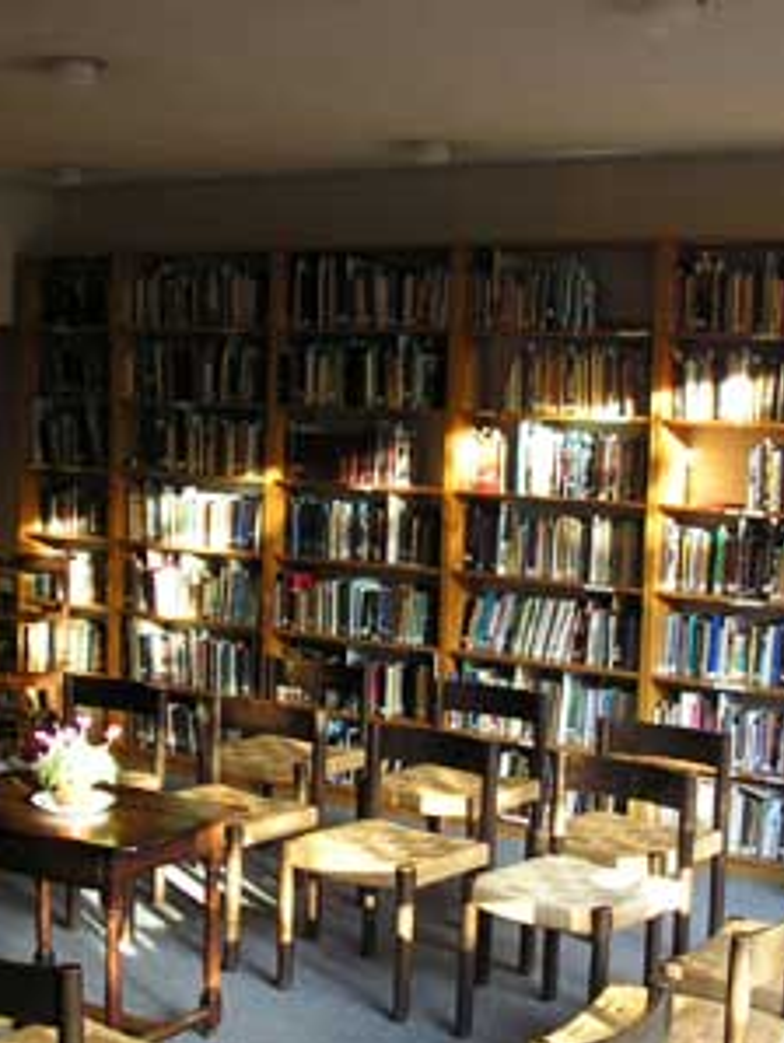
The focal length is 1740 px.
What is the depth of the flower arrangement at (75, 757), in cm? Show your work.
Edges: (78, 716), (78, 809)
Real size ≈ 26.8 cm
Size in pixels = 809 − 716 = 93 px
Depth = focal length × real size / size in pixels = 1740 × 26.8 / 93 = 501.4 cm
